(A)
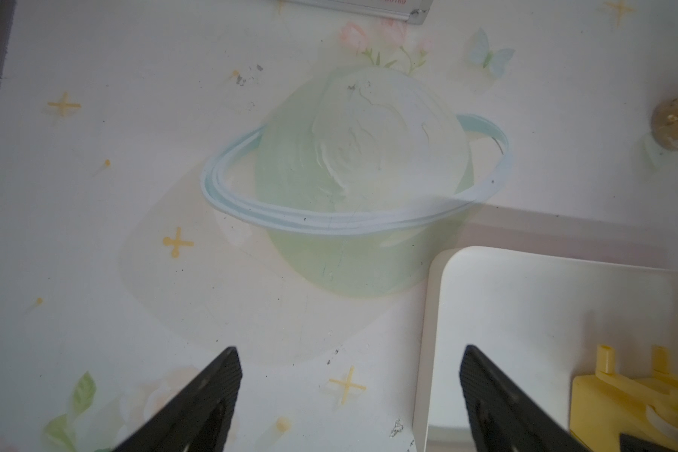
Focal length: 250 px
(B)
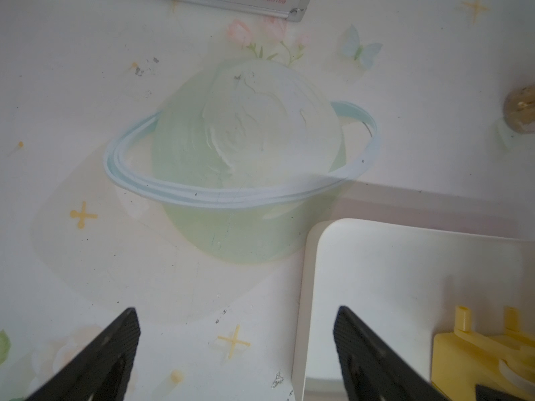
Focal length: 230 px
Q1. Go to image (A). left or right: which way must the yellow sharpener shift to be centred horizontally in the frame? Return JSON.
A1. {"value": "left"}

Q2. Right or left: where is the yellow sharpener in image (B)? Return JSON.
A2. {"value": "right"}

